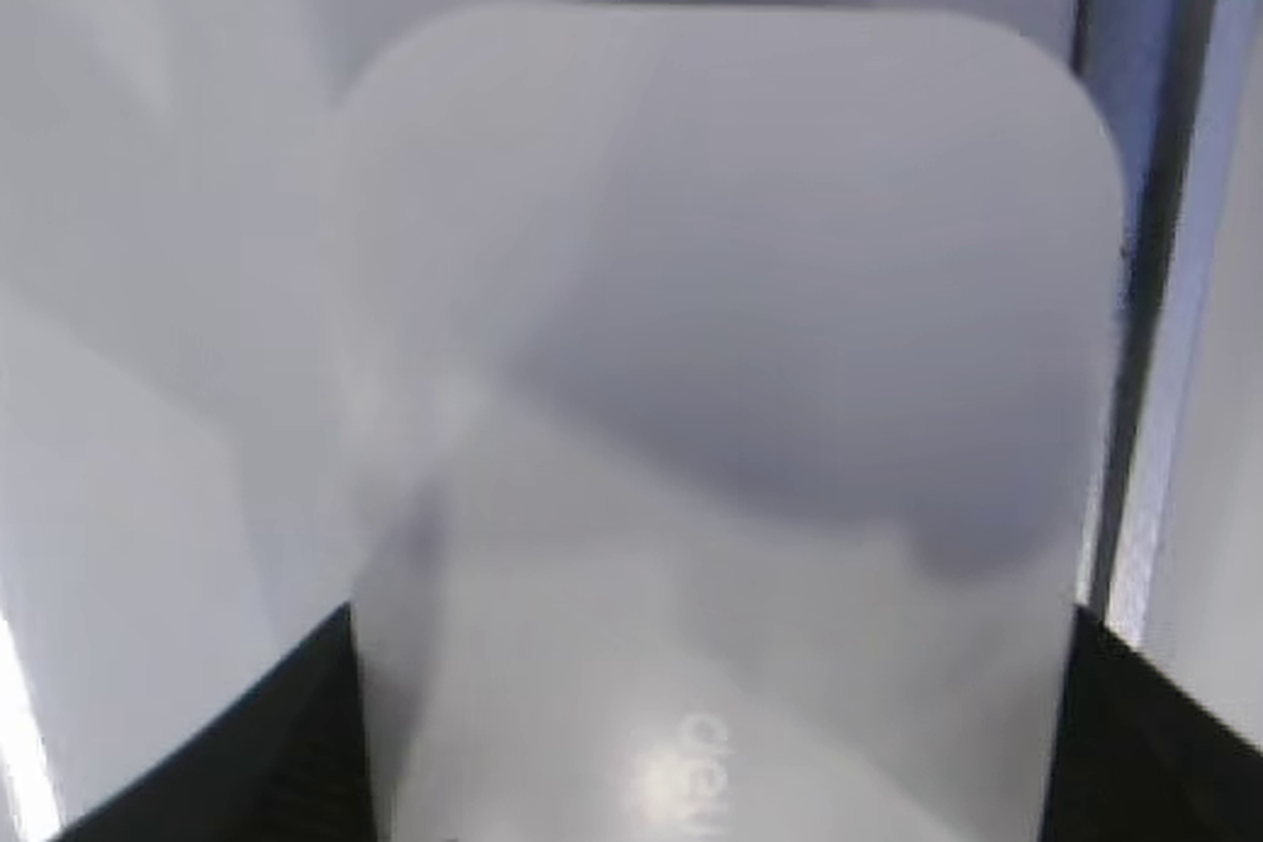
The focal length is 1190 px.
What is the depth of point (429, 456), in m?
0.10
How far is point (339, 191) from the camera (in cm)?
9.3
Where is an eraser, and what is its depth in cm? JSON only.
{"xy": [721, 514], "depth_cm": 9.7}
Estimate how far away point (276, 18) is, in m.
0.13
